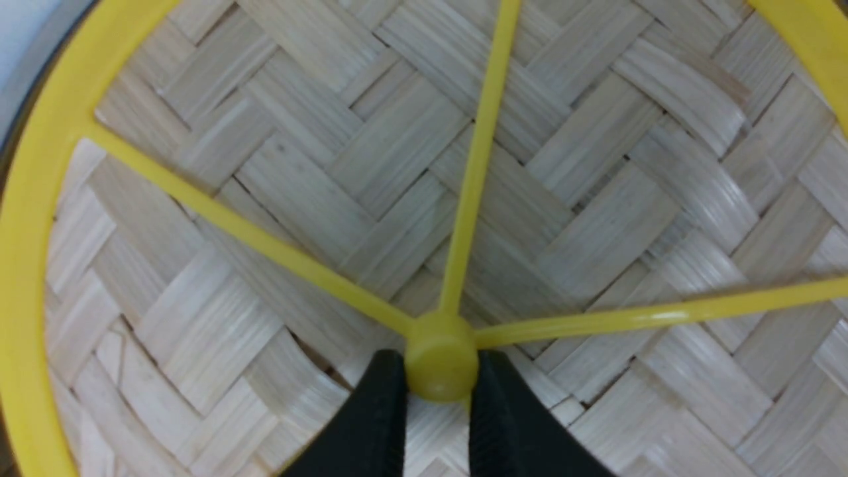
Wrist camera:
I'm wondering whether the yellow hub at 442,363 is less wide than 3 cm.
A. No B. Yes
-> B
